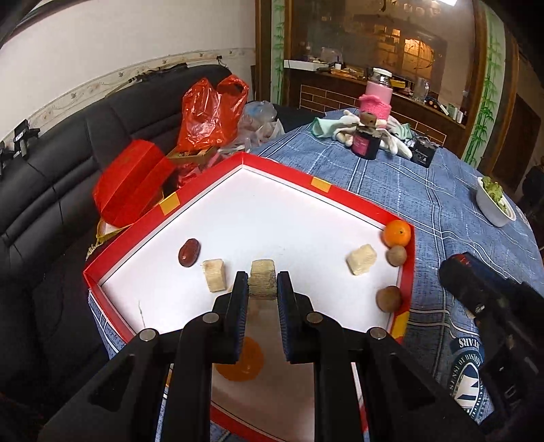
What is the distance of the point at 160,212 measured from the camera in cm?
20.9

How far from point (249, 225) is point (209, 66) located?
1.310 meters

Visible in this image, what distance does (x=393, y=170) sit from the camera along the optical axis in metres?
0.344

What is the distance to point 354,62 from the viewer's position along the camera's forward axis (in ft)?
3.213

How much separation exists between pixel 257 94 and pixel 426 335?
70.22 inches

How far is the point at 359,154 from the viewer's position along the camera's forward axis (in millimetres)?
369

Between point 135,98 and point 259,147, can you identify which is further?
point 135,98

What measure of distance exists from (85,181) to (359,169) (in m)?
0.991

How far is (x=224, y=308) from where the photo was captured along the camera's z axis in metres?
0.088

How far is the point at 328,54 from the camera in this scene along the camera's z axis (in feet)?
3.360

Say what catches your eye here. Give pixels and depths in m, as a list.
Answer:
- small black box (423, 155): 0.361 m
- pale sugarcane chunk (262, 282): 0.113 m
- red bag (207, 112): 0.730 m
- red-rimmed tray (340, 193): 0.248 m
- red date (189, 252): 0.182 m
- dark jar (366, 142): 0.346 m

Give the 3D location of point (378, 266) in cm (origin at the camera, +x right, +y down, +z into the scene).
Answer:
(12.4, 4.7, 19.7)

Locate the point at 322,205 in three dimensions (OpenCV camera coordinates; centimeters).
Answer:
(7.6, -2.3, 25.9)

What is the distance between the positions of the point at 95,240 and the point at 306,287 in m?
0.878

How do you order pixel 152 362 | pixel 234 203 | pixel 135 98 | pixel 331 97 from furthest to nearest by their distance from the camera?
pixel 331 97
pixel 135 98
pixel 234 203
pixel 152 362

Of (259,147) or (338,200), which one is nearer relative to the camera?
(338,200)

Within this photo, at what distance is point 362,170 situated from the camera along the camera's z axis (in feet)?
1.101

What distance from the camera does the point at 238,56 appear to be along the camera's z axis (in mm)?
1287
